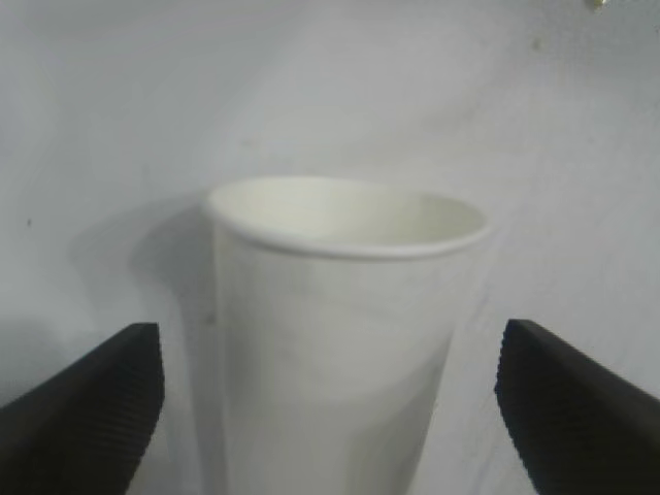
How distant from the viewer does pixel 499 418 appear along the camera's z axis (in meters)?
0.17

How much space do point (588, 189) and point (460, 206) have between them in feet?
0.13

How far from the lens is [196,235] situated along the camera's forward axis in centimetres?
16.5

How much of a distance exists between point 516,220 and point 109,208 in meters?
0.12

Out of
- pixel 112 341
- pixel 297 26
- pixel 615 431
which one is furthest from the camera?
pixel 297 26

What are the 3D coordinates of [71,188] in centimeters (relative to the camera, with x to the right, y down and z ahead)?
(-8.0, -1.4, 16.2)

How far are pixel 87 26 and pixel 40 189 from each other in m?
0.05

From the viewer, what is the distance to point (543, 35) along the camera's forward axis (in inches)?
6.25

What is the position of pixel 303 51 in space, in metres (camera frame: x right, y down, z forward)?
(-0.010, -0.054, 0.158)

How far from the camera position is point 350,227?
0.539ft

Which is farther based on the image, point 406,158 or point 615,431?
point 406,158

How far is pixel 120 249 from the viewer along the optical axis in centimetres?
16.4

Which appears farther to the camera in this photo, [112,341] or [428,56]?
[428,56]

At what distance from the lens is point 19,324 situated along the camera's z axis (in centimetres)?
16.7

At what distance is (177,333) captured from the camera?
16.8 centimetres

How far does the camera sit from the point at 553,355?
101 millimetres

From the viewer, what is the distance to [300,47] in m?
0.16

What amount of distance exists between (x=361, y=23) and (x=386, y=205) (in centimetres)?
5.4

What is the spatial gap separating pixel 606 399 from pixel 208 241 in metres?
0.12

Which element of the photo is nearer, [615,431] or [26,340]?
[615,431]

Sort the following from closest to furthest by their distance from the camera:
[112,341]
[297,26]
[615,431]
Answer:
[615,431] → [112,341] → [297,26]

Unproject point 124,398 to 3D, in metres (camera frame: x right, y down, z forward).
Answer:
(-0.040, 0.032, 0.102)

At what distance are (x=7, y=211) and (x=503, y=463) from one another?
17.6 cm
